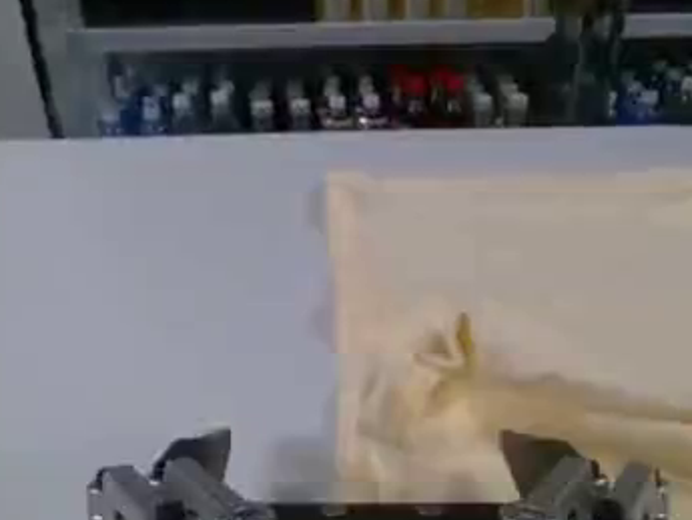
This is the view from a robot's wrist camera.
Calculate the distance from point (534,57) to point (660,119). Give it in m.
=> approximately 0.28 m
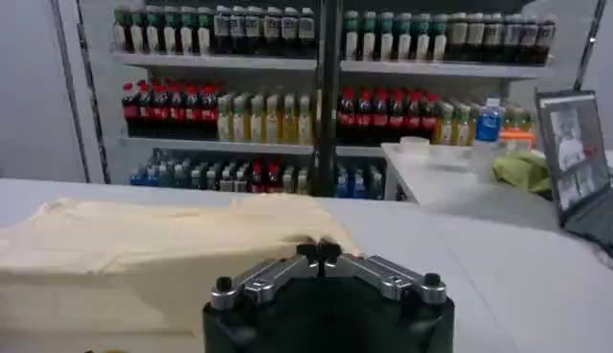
Calculate the distance from point (309,103) to point (420,147). Give it in m.
=> approximately 0.54 m
